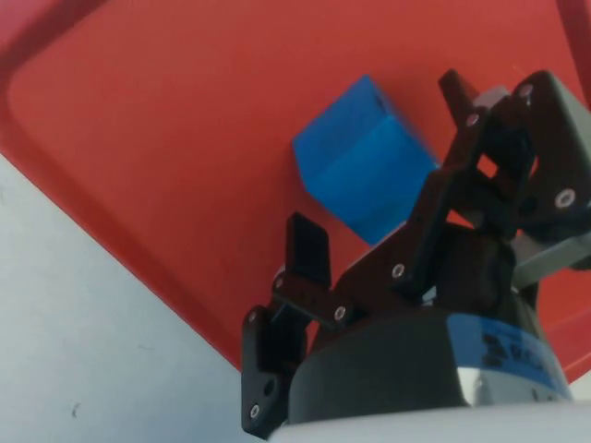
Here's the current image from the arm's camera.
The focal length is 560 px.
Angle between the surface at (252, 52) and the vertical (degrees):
89 deg
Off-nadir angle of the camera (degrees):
36 deg
